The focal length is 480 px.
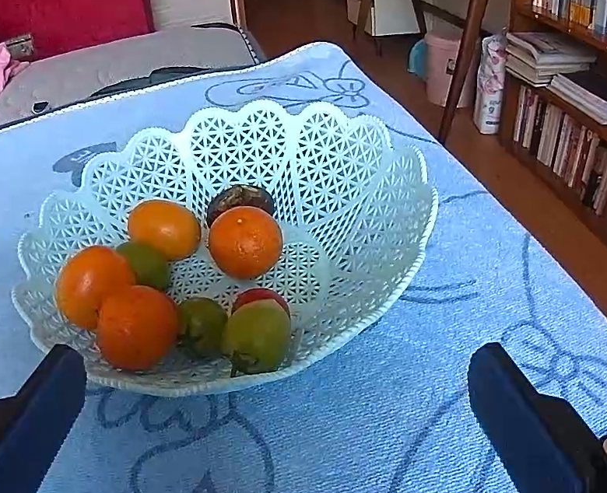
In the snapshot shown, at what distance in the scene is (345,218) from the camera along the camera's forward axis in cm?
27.6

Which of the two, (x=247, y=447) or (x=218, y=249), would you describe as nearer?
(x=247, y=447)

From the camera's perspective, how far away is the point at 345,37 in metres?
3.04

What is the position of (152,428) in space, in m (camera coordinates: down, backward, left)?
(0.084, -0.199, 0.067)

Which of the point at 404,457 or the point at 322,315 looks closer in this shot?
the point at 404,457

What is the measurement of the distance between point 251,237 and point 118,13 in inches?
115.71

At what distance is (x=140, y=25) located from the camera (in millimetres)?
2646

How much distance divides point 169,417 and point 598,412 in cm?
19.9

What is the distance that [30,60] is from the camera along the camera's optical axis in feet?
8.10

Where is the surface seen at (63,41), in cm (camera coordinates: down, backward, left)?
(-127.6, -253.0, 149.7)

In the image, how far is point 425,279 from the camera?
25.9 cm

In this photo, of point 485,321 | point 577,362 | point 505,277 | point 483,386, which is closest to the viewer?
point 483,386

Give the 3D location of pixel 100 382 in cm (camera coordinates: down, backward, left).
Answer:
(4.9, -15.4, 7.1)

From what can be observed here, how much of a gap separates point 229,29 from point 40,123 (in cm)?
173.1

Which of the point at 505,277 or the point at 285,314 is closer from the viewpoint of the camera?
the point at 285,314

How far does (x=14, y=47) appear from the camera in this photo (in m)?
2.36

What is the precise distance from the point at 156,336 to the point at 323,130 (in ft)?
0.56

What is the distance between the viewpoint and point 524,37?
1419 millimetres

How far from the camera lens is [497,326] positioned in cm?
23.0

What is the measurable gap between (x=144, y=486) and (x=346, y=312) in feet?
0.40

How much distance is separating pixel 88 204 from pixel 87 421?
5.37 inches

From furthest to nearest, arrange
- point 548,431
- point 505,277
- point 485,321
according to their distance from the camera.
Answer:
point 505,277 → point 485,321 → point 548,431

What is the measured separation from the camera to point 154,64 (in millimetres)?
1644
